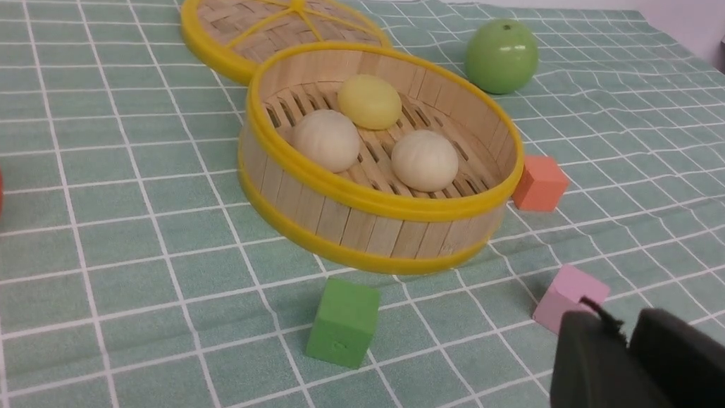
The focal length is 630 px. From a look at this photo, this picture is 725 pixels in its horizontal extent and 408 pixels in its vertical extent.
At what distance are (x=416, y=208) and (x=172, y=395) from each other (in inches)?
7.22

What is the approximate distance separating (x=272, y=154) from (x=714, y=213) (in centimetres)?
45.4

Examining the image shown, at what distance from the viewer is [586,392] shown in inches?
3.57

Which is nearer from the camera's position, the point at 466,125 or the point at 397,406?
the point at 397,406

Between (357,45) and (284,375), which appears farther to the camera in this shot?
(357,45)

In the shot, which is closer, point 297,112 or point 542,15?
point 297,112

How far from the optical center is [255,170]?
1.493 ft

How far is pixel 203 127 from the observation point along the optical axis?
0.53 m

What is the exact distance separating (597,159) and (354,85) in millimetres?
281

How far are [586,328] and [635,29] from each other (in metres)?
1.04

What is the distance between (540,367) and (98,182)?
325mm

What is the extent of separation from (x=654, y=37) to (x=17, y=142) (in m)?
0.93

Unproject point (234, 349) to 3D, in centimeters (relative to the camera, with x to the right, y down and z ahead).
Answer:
(-7.4, 8.4, 37.1)

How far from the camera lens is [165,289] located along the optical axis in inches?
15.43

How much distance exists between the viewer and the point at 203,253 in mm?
421

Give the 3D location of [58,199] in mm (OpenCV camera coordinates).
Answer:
(-201, -3, 426)

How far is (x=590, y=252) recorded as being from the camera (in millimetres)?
527

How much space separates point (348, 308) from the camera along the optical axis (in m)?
0.37

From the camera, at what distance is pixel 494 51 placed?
2.183 feet

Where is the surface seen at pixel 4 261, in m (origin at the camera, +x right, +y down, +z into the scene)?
(-0.210, 0.033, 0.379)

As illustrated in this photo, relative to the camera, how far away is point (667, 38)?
102.7 centimetres

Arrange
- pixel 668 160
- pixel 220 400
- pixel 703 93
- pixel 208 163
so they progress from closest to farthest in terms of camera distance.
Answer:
1. pixel 220 400
2. pixel 208 163
3. pixel 668 160
4. pixel 703 93

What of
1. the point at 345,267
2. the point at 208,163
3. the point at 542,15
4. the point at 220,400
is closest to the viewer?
the point at 220,400
